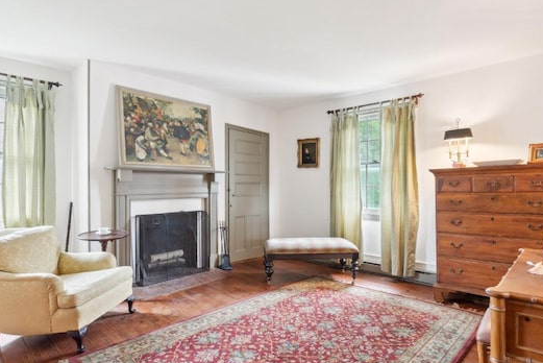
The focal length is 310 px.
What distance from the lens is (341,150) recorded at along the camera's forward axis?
469cm

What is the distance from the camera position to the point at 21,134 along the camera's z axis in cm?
347

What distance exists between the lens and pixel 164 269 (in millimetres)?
4108

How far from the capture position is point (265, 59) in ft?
11.3

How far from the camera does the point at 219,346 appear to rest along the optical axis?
2315 mm

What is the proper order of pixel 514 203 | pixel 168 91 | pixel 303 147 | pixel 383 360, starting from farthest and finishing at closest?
pixel 303 147
pixel 168 91
pixel 514 203
pixel 383 360

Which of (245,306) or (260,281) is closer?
(245,306)

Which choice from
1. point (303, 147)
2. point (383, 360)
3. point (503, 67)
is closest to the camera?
point (383, 360)

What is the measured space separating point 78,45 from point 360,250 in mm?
4207

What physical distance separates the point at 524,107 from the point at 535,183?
107 centimetres

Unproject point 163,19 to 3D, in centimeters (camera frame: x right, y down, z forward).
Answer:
(-90, -136, 263)

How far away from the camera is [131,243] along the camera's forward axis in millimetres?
3729

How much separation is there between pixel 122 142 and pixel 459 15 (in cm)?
358

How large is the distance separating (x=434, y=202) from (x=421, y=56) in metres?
1.80

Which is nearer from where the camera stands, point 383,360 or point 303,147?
point 383,360

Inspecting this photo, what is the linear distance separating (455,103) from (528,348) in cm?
333

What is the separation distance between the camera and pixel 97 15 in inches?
102

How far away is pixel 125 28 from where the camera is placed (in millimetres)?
2801

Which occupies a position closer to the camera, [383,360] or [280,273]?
[383,360]

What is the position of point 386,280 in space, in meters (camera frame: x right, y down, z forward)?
(1.54, 1.32, 4.03)

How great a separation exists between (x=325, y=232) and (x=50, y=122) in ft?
13.1

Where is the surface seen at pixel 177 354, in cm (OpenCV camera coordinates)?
(-68, 125, 223)

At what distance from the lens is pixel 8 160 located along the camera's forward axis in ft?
11.1
